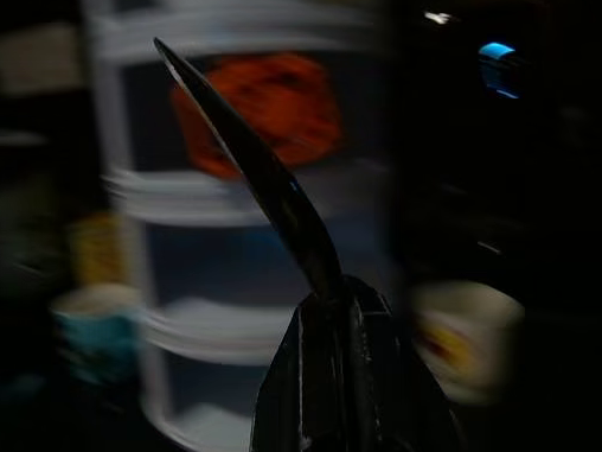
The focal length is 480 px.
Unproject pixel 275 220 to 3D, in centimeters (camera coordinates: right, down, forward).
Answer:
(-0.5, -0.1, 9.5)

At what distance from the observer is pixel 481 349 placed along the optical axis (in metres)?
0.462

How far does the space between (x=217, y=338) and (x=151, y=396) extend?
0.086m

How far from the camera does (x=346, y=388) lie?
0.074 meters

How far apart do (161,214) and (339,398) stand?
1.033 ft

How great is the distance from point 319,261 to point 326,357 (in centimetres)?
2.2

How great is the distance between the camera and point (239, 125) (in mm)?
93

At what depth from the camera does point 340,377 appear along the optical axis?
0.075 m

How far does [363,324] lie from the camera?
84 mm

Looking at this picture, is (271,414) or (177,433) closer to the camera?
(271,414)

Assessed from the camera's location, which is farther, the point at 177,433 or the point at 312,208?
the point at 177,433

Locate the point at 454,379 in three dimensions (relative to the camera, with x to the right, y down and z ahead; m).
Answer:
(0.145, 0.145, 0.453)

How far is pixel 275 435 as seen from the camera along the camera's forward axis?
0.222 ft

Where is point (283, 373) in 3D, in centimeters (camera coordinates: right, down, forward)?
(-0.3, 2.4, 7.7)

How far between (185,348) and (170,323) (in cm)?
2.4

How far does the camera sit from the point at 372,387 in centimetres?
7.2

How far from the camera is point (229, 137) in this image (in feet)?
0.304

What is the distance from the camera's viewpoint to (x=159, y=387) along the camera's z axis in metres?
0.406
